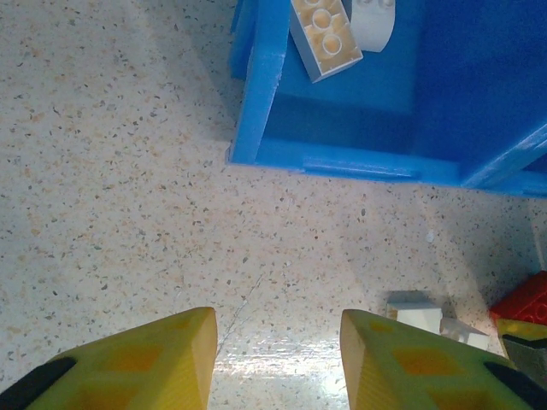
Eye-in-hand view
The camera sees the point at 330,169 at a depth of 19.4 centimeters.
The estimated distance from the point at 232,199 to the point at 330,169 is 7.1 centimeters.
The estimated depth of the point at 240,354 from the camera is 23.5 centimeters.
